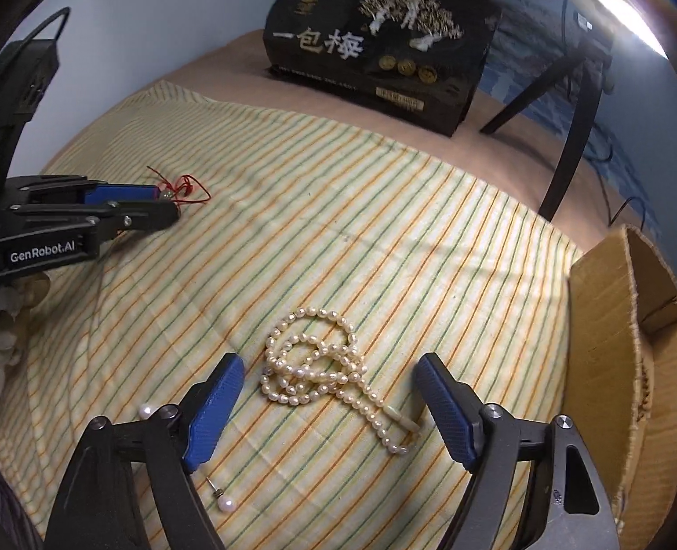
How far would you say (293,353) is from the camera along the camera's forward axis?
11.4 centimetres

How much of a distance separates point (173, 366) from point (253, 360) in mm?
41

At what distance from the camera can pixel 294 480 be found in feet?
0.287

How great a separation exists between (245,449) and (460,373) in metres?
0.103

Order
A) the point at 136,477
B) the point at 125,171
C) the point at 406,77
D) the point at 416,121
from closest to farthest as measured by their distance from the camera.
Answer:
the point at 136,477 < the point at 125,171 < the point at 406,77 < the point at 416,121

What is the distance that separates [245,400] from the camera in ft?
0.337

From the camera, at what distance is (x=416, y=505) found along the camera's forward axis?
3.26 inches

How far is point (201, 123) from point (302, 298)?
20.0cm

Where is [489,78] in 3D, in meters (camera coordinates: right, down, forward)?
(0.325, -0.425, 0.397)

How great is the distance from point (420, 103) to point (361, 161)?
9.9cm

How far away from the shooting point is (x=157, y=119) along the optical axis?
0.672 ft

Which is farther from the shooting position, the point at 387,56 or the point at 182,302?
the point at 387,56

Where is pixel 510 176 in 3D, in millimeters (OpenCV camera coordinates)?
(158, -91, 200)

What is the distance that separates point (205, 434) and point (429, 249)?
0.137 m

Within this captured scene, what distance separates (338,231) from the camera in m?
0.147

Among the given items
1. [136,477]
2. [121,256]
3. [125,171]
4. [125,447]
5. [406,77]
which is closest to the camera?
[125,447]

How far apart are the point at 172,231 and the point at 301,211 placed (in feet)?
0.268

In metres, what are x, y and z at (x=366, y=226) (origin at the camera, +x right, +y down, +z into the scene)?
(0.016, -0.027, 0.150)

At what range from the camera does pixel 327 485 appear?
3.44 inches

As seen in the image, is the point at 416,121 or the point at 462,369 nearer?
the point at 462,369

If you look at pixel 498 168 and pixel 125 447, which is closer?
pixel 125 447

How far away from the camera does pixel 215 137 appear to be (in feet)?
0.614

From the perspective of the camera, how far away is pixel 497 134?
0.240 metres
